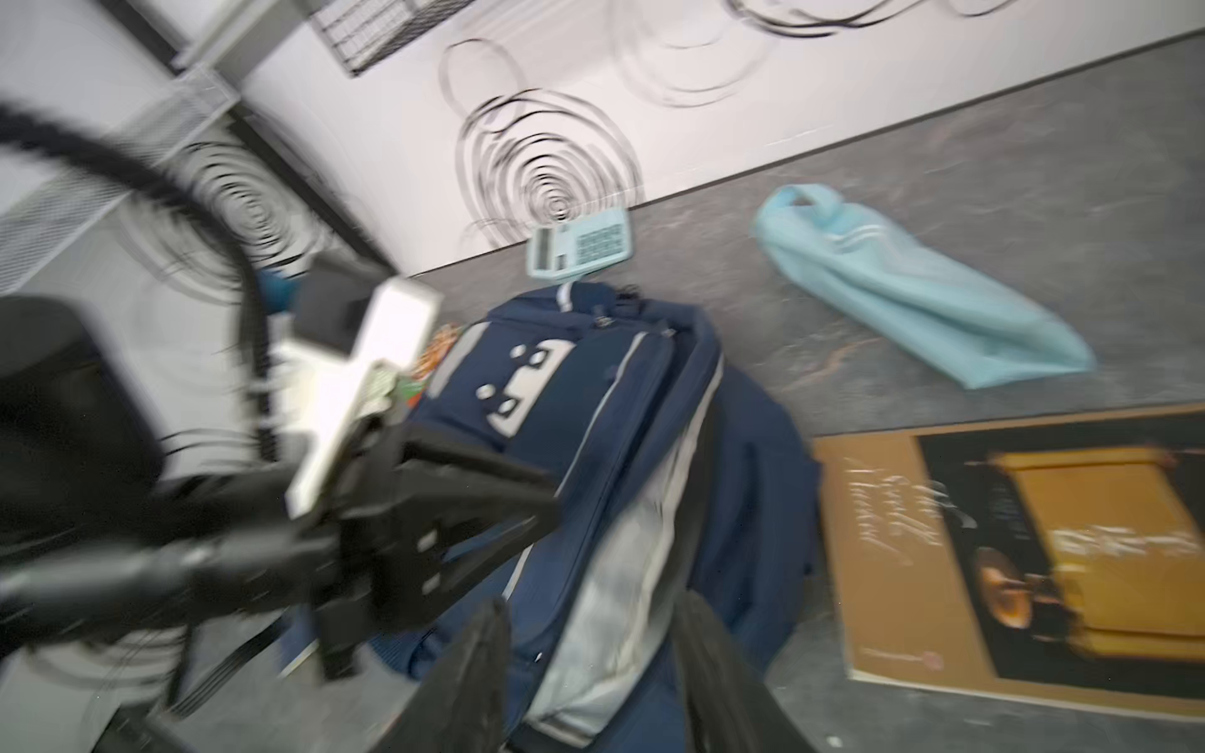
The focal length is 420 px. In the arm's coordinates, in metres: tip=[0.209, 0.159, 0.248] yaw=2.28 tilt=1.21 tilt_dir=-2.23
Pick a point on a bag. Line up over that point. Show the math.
Bag: pixel (968, 325)
Spot straight below the gripper: (770, 698)
Gap right in the picture ≈ 0.189 m
Gap up in the picture ≈ 0.185 m
Picture right, in the arm's axes = (cos(yaw), sin(yaw)) = (cos(2.28), sin(2.28)) = (-0.651, 0.759)
Picture up, in the arm's axes = (-sin(yaw), cos(yaw)) = (-0.759, -0.651)
Move = gap right × picture right + gap up × picture up = 0.189 × (-0.651, 0.759) + 0.185 × (-0.759, -0.651) = (-0.263, 0.023) m
Target = tip + move = (0.209, 0.159) + (-0.263, 0.023) = (-0.054, 0.182) m
Length of the move = √((-0.263)² + 0.023²) = 0.264 m
Lined up before moving (within 0.02 m)? 0.264 ≥ 0.02, so no
